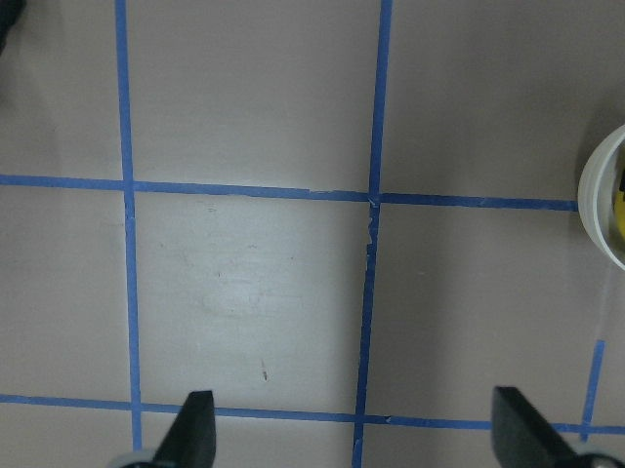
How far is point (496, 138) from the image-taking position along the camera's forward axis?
1.384ft

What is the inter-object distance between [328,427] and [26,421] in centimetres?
33.0

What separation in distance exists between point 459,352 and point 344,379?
0.122 metres

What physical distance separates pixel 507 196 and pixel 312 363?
25.5cm

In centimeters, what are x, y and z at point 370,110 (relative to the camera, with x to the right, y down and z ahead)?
(5.1, -11.6, 41.9)

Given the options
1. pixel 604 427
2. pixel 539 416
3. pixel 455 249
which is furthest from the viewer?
pixel 604 427

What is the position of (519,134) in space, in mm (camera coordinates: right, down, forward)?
(189, -95, 421)

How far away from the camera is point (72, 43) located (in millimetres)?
413

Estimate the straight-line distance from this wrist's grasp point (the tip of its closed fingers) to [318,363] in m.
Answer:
0.320

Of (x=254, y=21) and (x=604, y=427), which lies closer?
(x=254, y=21)

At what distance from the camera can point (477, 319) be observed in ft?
1.501

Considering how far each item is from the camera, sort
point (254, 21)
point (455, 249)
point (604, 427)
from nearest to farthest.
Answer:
point (254, 21) → point (455, 249) → point (604, 427)

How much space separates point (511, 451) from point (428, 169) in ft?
1.076

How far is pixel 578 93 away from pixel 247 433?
18.57 inches

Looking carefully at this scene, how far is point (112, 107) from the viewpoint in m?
0.424

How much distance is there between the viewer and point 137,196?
44.0cm

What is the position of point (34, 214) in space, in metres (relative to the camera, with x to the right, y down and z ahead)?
(-0.277, -0.021, 0.446)

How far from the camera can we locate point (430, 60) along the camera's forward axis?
0.409 metres

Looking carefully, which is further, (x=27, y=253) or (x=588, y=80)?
(x=27, y=253)

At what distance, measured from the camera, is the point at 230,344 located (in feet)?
1.539

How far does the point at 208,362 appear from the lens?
18.64 inches

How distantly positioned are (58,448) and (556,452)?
0.550 meters

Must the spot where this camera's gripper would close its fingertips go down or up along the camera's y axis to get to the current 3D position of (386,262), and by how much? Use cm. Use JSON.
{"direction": "up", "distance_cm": 3.1}

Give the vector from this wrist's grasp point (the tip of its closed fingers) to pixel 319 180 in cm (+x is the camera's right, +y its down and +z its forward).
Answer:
(-0.8, -11.0, 27.3)

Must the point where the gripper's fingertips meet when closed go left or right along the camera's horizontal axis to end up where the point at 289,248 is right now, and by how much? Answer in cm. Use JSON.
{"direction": "left", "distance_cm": 3.8}

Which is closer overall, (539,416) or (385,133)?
(539,416)

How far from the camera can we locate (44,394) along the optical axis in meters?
0.485
